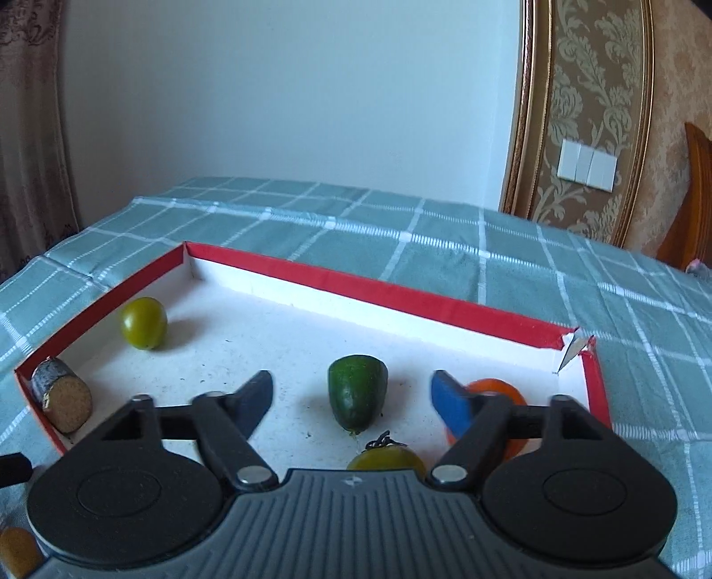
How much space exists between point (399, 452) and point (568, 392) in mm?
129

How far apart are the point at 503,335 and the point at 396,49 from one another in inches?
26.33

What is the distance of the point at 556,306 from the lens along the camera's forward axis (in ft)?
0.901

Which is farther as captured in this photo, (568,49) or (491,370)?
(568,49)

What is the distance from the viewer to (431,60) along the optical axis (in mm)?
576

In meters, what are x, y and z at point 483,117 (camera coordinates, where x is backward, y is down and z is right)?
(-0.636, -0.406, 0.297)

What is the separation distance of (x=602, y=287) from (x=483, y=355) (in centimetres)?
23.0

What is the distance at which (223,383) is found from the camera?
18.3 cm

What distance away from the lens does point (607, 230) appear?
0.669 m

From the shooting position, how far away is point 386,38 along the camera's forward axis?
0.556 meters

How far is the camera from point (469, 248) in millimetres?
355

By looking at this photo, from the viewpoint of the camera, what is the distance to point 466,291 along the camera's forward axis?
0.287 m

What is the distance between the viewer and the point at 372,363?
0.167 metres

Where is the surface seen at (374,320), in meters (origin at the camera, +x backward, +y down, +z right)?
(-0.227, 0.016, 0.015)

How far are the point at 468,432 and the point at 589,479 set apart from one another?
32mm

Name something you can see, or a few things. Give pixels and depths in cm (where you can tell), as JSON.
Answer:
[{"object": "red tray", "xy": [401, 296], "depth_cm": 21.8}, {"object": "orange", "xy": [496, 390]}, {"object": "green tomato", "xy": [143, 323], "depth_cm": 18.5}]

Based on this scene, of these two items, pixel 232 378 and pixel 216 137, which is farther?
pixel 216 137

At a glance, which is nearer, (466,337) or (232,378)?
(232,378)
